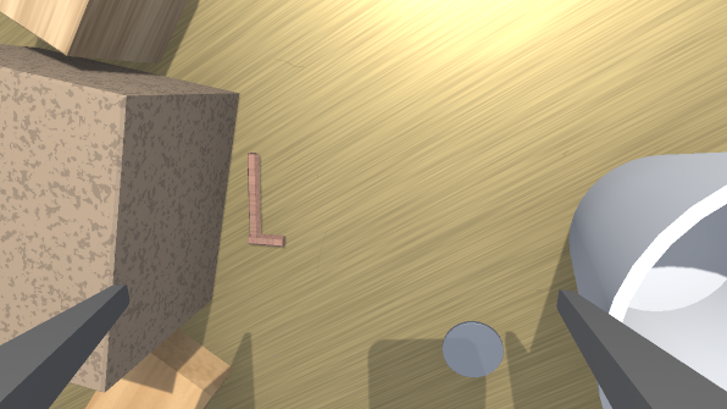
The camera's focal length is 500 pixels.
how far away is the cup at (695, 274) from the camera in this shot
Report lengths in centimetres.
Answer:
17.1
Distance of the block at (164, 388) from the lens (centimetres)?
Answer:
20.1
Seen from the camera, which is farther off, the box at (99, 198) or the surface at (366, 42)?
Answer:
surface at (366, 42)
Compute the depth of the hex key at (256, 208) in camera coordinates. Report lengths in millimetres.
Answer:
194
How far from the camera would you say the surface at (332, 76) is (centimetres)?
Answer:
18.2
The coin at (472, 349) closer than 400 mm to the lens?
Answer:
Yes.
